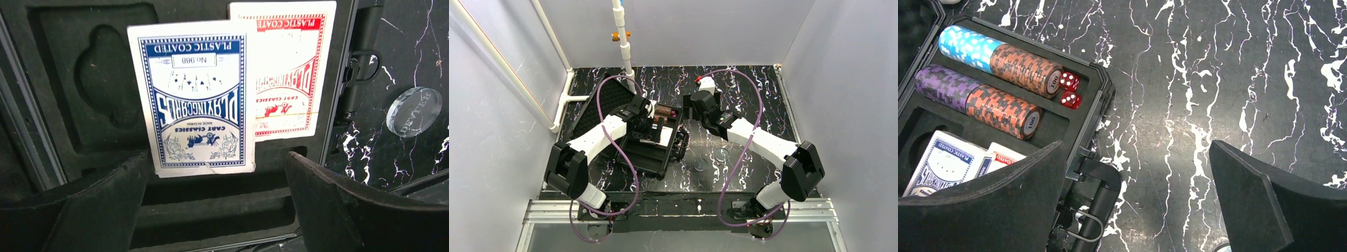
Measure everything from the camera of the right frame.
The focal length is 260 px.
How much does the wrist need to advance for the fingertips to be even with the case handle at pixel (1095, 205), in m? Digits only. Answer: 0.025
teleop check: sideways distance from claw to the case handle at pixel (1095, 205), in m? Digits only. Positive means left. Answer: 0.050
